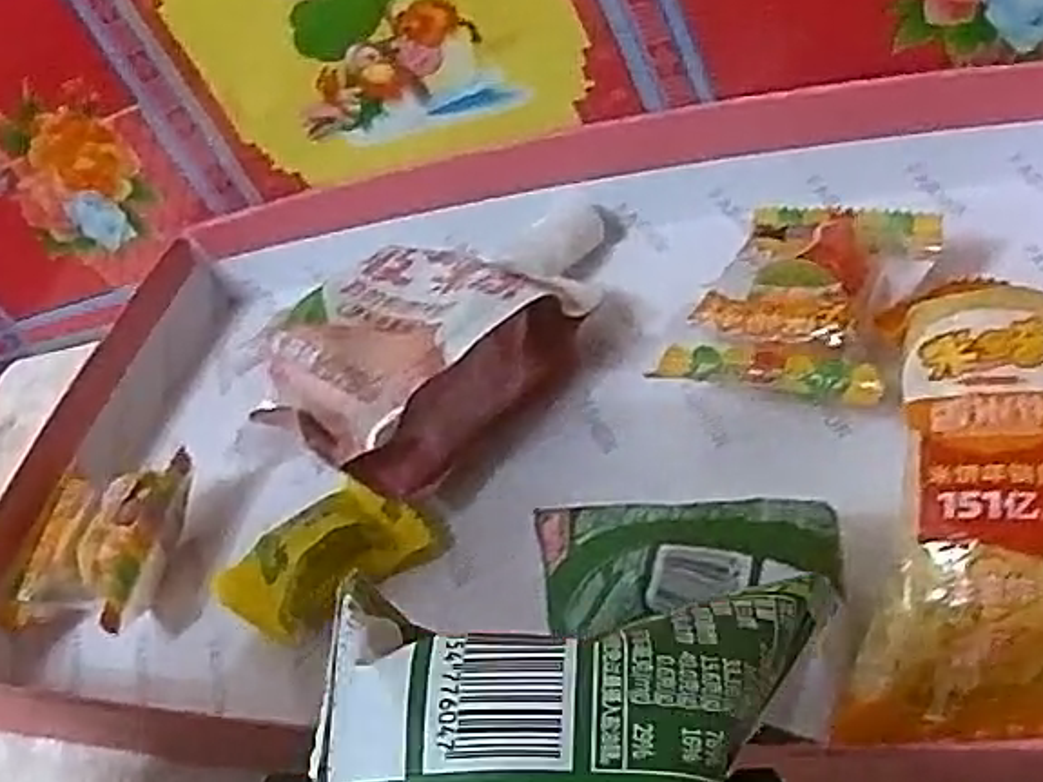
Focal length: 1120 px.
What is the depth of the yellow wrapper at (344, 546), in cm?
25.6
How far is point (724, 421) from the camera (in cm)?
23.9
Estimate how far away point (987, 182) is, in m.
0.251
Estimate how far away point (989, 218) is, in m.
0.246
